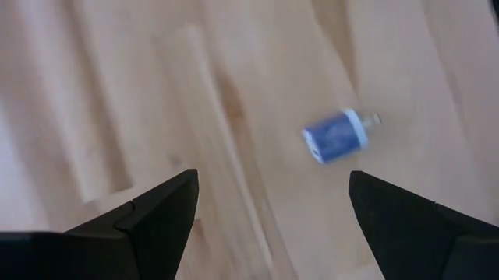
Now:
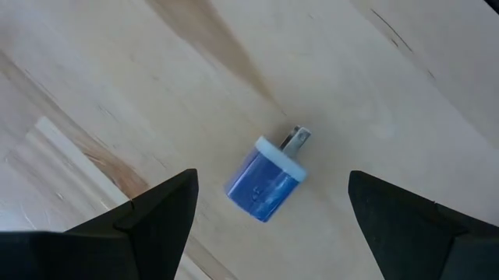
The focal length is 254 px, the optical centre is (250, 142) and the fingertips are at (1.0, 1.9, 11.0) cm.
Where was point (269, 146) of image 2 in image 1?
[354, 116]
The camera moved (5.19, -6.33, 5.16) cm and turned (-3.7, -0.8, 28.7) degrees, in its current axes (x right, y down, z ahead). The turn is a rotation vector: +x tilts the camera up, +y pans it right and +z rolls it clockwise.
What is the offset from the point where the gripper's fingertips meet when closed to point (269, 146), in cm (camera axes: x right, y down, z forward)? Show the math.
Same point in image 1: (354, 116)
Lens distortion: small
Corrected for the turn = (354, 116) rotated by (3.7, 0.8, -28.7) degrees = (330, 51)
Parallax in y = 51 - 146 = -95 px
Pixels from centre = 51 - 142 = -91 px
Depth = (focal length * move down - pixels from centre * move ahead) / parallax = (254 * (-6.33) - (-91) * 5.16) / (-95) = (-1607.82 - (-469.56)) / (-95) = -1138.26 / (-95) = 12.0 cm
Right of the camera = (x - centre x) * depth / focal length = (269 - 250) * 12.0 / 254 = 0.9 cm
Down from the camera = (y - centre y) * depth / focal length = (146 - 142) * 12.0 / 254 = 0.2 cm
From the fingertips = (right, down, depth) - fingertips = (0.9, 0.2, 12.0) - (1.0, 1.9, 11.0) = (-0.1, -1.7, 1.0) cm
Between the fingers? no
